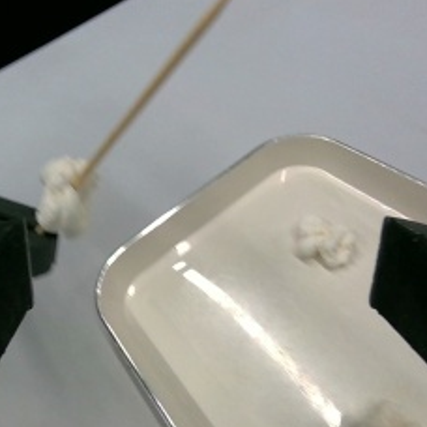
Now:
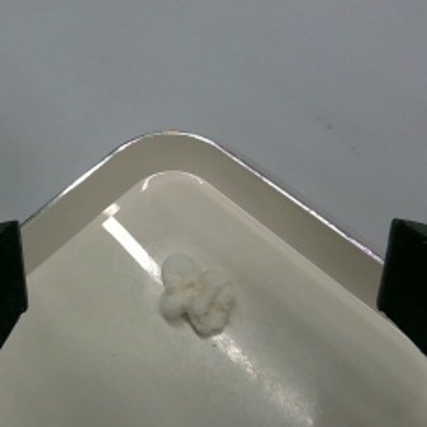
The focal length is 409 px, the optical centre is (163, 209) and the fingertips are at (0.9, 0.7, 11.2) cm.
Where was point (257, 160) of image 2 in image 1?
[367, 151]
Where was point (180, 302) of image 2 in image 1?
[313, 243]
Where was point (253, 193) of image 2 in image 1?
[365, 174]
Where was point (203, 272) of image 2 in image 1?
[329, 225]
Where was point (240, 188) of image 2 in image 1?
[354, 172]
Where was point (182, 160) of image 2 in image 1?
[306, 155]
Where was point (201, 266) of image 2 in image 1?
[327, 222]
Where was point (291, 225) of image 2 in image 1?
[397, 193]
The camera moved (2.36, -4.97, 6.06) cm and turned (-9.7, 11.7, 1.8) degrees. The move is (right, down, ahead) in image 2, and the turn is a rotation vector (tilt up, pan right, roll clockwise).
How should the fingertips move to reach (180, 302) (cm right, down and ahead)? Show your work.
Same point in image 1: (313, 243)
Lens distortion: small
With the camera's turn undone = (313, 243) rotated by (9.7, -11.7, -1.8) degrees = (224, 170)
Disparity in y = 170 - 302 = -132 px
Pixels from centre = 170 - 209 = -39 px
Depth = (focal length * move down - pixels from centre * move ahead) / disparity = (409 * (-4.97) - (-39) * 6.06) / (-132) = (-2032.73 - (-236.34)) / (-132) = -1796.39 / (-132) = 13.6 cm
Right of the camera = (x - centre x) * depth / focal length = (180 - 163) * 13.6 / 409 = 0.6 cm
Down from the camera = (y - centre y) * depth / focal length = (302 - 209) * 13.6 / 409 = 3.1 cm
From the fingertips = (right, down, depth) - fingertips = (0.6, 3.1, 13.6) - (0.9, 0.7, 11.2) = (-0.3, 2.4, 2.4) cm
Would the fingertips close on that exact spot? no
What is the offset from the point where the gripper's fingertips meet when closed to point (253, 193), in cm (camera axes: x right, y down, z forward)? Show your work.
Same point in image 1: (365, 174)
Lens distortion: small
With the camera's turn undone = (365, 174) rotated by (9.7, -11.7, -1.8) degrees = (271, 103)
Disparity in y = 103 - 193 = -90 px
Pixels from centre = 103 - 209 = -106 px
Depth = (focal length * move down - pixels from centre * move ahead) / disparity = (409 * (-4.97) - (-106) * 6.06) / (-90) = (-2032.73 - (-642.36)) / (-90) = -1390.37 / (-90) = 15.4 cm
Right of the camera = (x - centre x) * depth / focal length = (253 - 163) * 15.4 / 409 = 3.4 cm
Down from the camera = (y - centre y) * depth / focal length = (193 - 209) * 15.4 / 409 = -0.6 cm
From the fingertips = (right, down, depth) - fingertips = (3.4, -0.6, 15.4) - (0.9, 0.7, 11.2) = (2.5, -1.3, 4.2) cm
Would the fingertips close on that exact spot? no
